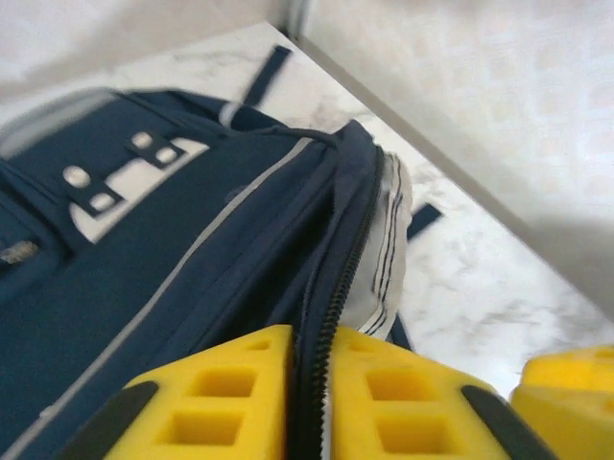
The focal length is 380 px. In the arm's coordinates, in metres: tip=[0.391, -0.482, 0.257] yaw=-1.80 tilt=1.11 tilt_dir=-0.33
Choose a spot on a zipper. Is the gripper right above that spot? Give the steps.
Zipper: at (310, 425)
Where the gripper would land: (309, 345)
Offset right in the image ≈ -0.003 m
Offset up in the image ≈ -0.020 m
Image right, in the arm's axes = (cos(yaw), sin(yaw)) = (cos(-1.80), sin(-1.80)) = (-0.227, -0.974)
Image up, in the arm's axes = (-sin(yaw), cos(yaw)) = (0.974, -0.227)
Move = offset right × image right + offset up × image up = -0.003 × (-0.227, -0.974) + (-0.020) × (0.974, -0.227) = (-0.019, 0.007) m
New position = tip + move = (0.391, -0.482) + (-0.019, 0.007) = (0.372, -0.475) m
Distance to move = √((-0.019)² + 0.007²) = 0.02025 m
Lined up (within 0.02 m)? 0.02025 ≥ 0.02, so no
